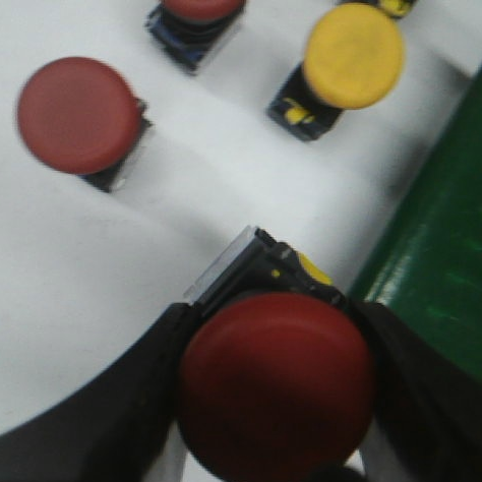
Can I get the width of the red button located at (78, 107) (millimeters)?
Close to 38 mm.
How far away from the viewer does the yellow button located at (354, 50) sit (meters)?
Its depth is about 0.183 m.
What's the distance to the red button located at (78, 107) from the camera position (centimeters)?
That's 16.4 cm.
